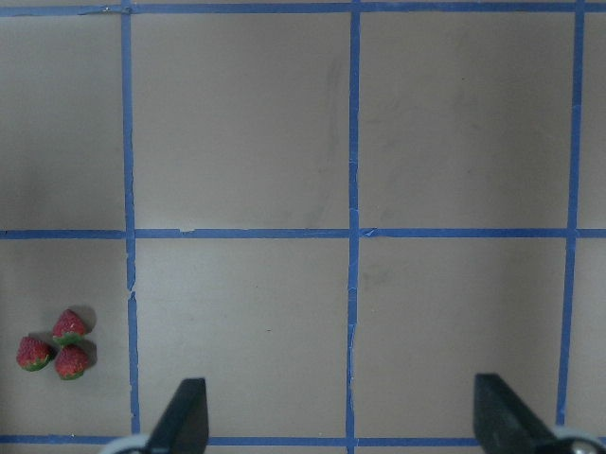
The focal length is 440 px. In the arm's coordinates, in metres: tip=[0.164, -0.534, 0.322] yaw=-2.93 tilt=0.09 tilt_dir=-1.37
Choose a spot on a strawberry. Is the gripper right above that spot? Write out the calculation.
Strawberry: at (34, 352)
Going straight down, the gripper lands at: (318, 276)
Error right in the image ≈ -0.308 m
Error up in the image ≈ -0.074 m
Image right, in the arm's axes = (cos(yaw), sin(yaw)) = (cos(-2.93), sin(-2.93)) = (-0.978, -0.210)
Image up, in the arm's axes = (-sin(yaw), cos(yaw)) = (0.210, -0.978)
Move = error right × image right + error up × image up = -0.308 × (-0.978, -0.210) + (-0.074) × (0.210, -0.978) = (0.286, 0.137) m
Target = tip + move = (0.164, -0.534) + (0.286, 0.137) = (0.450, -0.397) m
Distance to move = √(0.286² + 0.137²) = 0.317 m
Lined up (within 0.02 m)? 0.317 ≥ 0.02, so no
